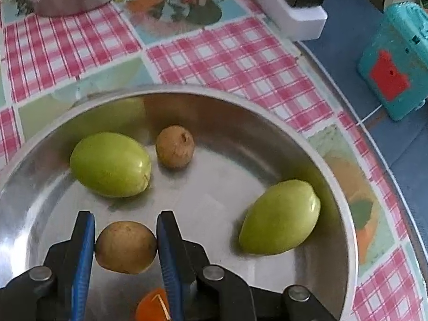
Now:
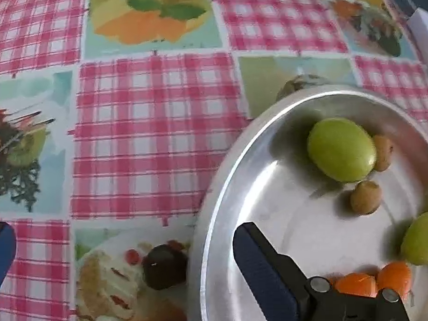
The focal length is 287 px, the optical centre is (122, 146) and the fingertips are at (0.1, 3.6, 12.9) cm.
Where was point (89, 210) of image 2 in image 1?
out of view
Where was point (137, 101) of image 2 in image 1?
out of view
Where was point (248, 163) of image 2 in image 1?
[9, 209]
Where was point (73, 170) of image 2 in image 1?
out of view
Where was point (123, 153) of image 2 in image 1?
out of view
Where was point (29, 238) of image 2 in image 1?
out of view
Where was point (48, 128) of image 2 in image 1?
out of view
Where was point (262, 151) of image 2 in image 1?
[23, 194]
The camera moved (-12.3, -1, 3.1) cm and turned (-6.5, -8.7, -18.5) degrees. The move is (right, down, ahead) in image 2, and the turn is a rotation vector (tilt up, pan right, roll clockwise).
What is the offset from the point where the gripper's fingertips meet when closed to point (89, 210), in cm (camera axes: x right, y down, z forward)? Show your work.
Match in image 1: out of view, so can't triangulate
Depth by eye ≈ 17.8 cm
Right of the camera = (x − centre x) × depth ÷ focal length = (89 − 122) × 17.8 ÷ 287 = -2.0 cm
Down from the camera = (y − centre y) × depth ÷ focal length = (210 − 146) × 17.8 ÷ 287 = 4.0 cm
Offset = (right, down, depth) − fingertips = (-2.0, 4.0, 17.8) − (0.1, 3.6, 12.9) = (-2.1, 0.4, 4.9) cm
Between the fingers? no
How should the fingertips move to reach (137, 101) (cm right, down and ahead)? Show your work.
Match in image 1: out of view, so can't triangulate
Depth by eye ≈ 20.1 cm
Right of the camera = (x − centre x) × depth ÷ focal length = (137 − 122) × 20.1 ÷ 287 = 1.1 cm
Down from the camera = (y − centre y) × depth ÷ focal length = (101 − 146) × 20.1 ÷ 287 = -3.2 cm
Offset = (right, down, depth) − fingertips = (1.1, -3.2, 20.1) − (0.1, 3.6, 12.9) = (1.0, -6.8, 7.2) cm
Between the fingers? no
